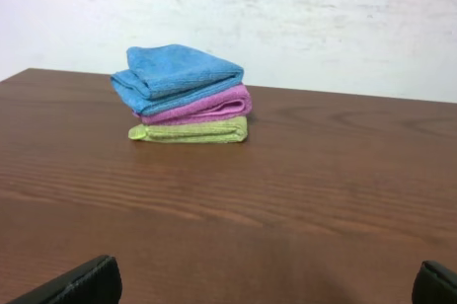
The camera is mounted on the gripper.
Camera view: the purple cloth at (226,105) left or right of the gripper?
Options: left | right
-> left
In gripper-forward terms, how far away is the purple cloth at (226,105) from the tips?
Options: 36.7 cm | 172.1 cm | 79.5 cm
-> 36.7 cm
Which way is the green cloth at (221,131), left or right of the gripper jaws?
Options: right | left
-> left
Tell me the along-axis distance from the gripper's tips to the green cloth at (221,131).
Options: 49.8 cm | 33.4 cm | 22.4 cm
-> 33.4 cm
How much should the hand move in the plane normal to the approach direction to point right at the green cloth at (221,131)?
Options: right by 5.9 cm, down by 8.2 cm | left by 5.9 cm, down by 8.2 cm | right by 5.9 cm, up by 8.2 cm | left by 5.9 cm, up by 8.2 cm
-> left by 5.9 cm, down by 8.2 cm
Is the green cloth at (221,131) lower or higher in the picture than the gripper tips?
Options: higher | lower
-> higher
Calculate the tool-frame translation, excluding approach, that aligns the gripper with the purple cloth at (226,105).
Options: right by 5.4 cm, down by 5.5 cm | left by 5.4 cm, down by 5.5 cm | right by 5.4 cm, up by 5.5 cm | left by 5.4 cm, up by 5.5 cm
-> left by 5.4 cm, down by 5.5 cm
